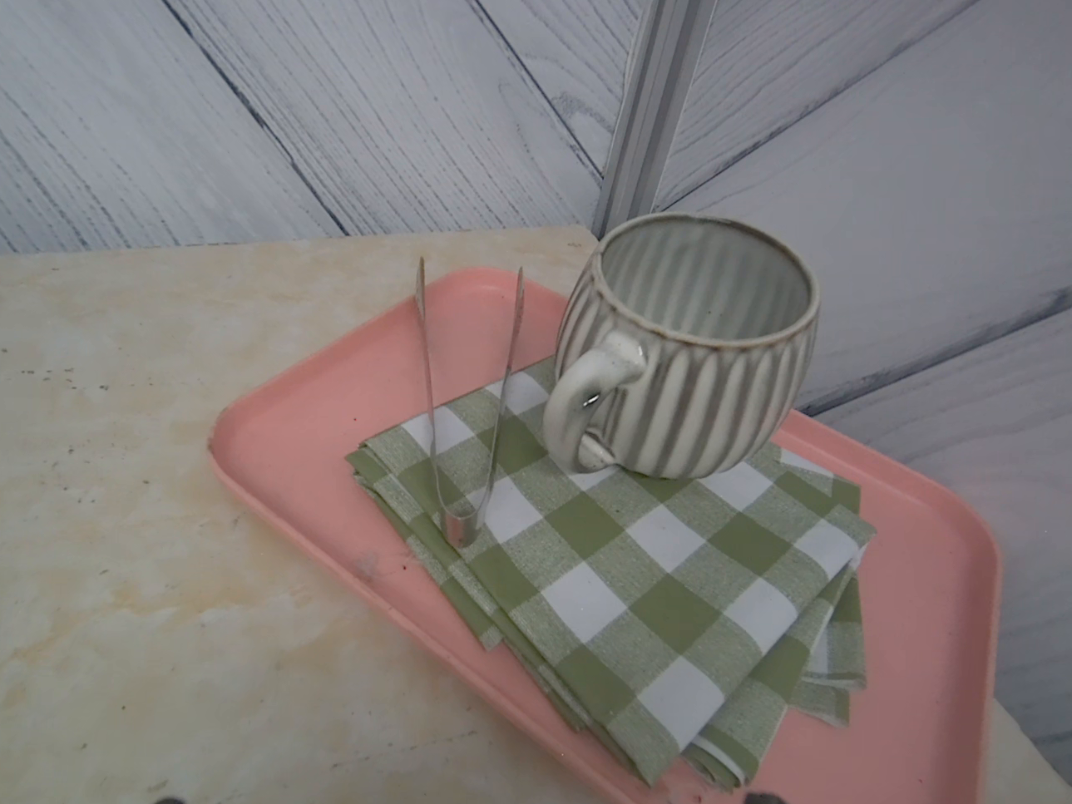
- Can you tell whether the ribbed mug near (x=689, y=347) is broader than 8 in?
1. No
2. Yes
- 1
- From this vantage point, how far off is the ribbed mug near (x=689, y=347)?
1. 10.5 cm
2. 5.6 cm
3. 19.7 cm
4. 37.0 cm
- 3
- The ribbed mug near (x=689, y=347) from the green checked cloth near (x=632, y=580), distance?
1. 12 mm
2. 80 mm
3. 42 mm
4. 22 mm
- 2
